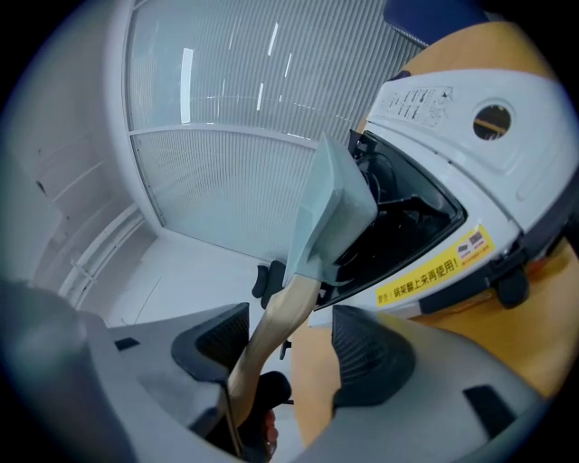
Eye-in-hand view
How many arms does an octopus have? An octopus has eight arms.
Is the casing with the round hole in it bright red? No, that casing is white.
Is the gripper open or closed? The gripper is closed around a wooden handle.
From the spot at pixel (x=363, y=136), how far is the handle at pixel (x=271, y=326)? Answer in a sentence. As the crow flies, the spot at pixel (x=363, y=136) to the handle at pixel (x=271, y=326) is 239 mm.
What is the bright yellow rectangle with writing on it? A sticker label
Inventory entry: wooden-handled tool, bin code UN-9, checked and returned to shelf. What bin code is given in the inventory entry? UN-9
